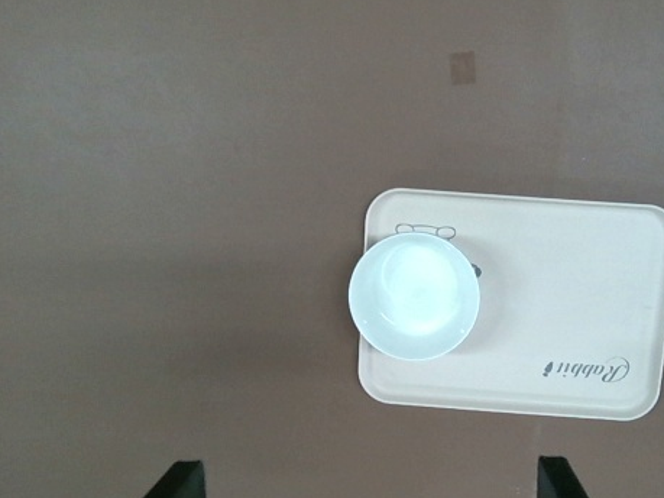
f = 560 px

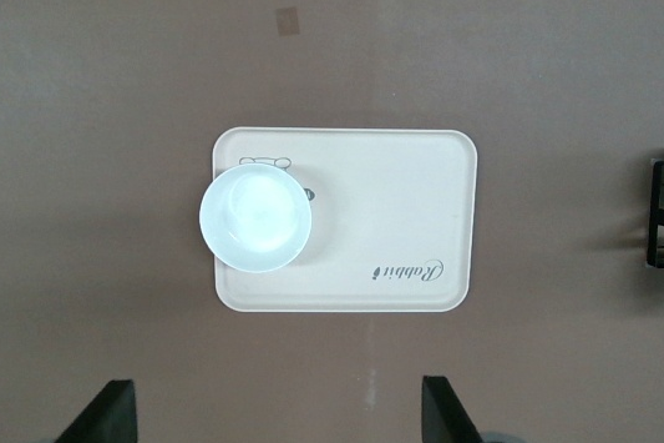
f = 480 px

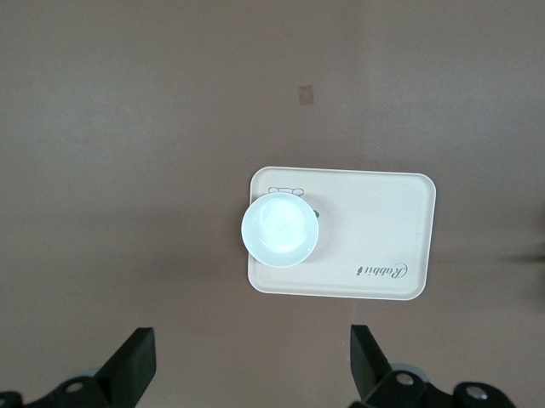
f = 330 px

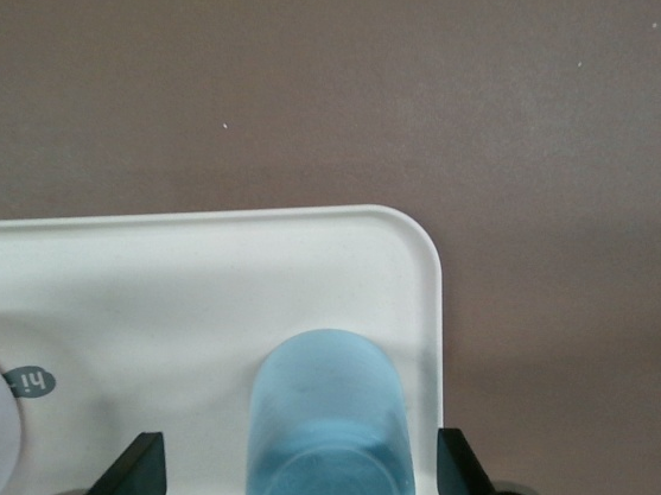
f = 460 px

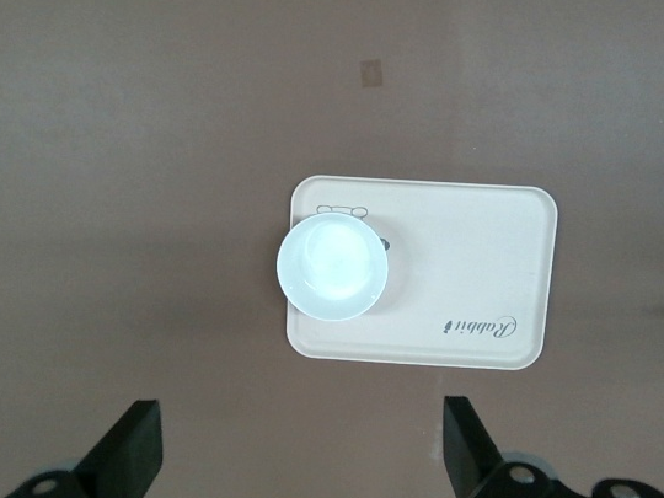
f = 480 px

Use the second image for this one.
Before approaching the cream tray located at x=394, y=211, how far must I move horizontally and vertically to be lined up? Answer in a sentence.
It needs 0.108 m right and 0.017 m up.
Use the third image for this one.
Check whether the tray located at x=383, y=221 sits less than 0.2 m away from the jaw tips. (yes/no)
No.
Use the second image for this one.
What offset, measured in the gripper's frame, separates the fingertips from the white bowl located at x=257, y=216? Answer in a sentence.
Head 0.052 m left, 0.014 m up and 0.390 m forward.
